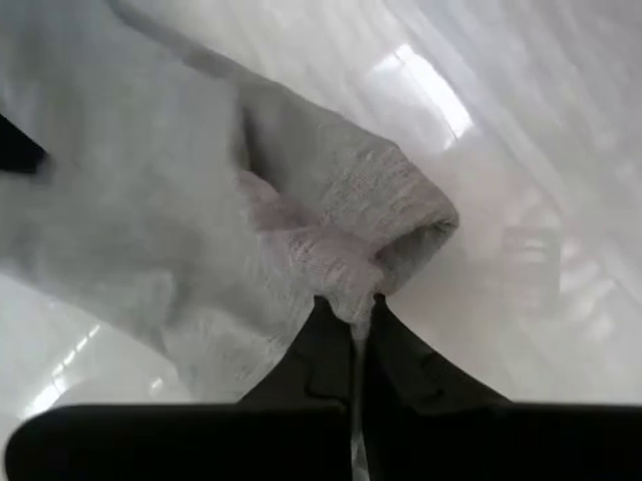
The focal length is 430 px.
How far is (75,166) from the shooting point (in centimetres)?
16.7

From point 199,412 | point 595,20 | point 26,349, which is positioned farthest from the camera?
point 26,349

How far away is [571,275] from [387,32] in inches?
4.25

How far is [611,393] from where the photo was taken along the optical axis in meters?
0.154

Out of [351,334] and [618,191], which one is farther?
[618,191]

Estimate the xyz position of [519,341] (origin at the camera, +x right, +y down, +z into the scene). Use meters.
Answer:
(0.072, 0.037, 0.158)

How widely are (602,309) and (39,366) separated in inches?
9.40

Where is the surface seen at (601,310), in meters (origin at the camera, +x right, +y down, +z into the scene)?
(0.097, 0.024, 0.152)

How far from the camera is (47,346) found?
0.646ft

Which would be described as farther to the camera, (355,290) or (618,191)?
(618,191)

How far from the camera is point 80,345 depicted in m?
0.193

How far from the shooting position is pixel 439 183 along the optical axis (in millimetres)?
158

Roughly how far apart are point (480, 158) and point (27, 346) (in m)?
0.217

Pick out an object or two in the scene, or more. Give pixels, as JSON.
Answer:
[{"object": "grey cloth", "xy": [364, 261]}]

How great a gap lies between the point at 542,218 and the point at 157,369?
6.54 inches

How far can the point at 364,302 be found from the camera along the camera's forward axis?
97 mm

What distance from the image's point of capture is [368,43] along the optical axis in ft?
0.518

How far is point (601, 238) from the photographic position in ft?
0.491
